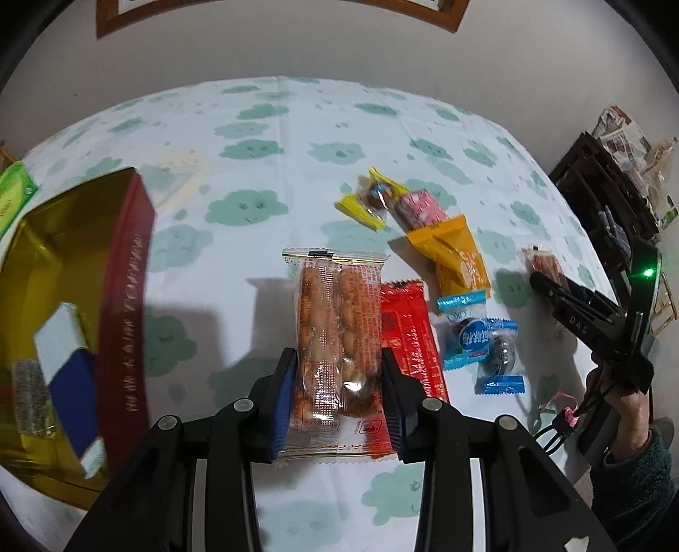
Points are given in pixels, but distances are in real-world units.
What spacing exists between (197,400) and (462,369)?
18.3cm

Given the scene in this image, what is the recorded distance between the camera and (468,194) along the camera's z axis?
0.913ft

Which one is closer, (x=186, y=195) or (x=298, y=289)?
(x=298, y=289)

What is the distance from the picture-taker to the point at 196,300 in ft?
0.527

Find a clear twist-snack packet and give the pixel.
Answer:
(338,336)

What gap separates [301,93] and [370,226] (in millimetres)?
301

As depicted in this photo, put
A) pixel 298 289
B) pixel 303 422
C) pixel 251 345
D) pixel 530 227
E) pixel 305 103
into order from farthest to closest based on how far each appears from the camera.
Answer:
pixel 305 103
pixel 530 227
pixel 251 345
pixel 298 289
pixel 303 422

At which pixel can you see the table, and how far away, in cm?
(263, 140), 25.4 cm

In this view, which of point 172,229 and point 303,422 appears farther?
point 172,229

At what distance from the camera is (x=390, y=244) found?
213mm

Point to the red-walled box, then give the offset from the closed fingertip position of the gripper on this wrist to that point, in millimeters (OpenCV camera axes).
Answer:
(127, 272), offset (-135, -46, -2)

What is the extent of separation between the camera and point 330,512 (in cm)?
11.5

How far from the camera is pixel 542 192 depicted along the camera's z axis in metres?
0.362

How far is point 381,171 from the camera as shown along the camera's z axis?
0.260 meters

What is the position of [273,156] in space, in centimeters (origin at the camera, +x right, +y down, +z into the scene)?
(-6.8, -13.7, 24.1)

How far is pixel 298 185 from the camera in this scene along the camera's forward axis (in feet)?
0.743

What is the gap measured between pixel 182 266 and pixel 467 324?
208mm

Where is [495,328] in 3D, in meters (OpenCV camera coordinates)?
(0.122, 0.031, 0.177)

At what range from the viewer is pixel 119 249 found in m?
0.117

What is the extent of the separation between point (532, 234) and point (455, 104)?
1.207 m
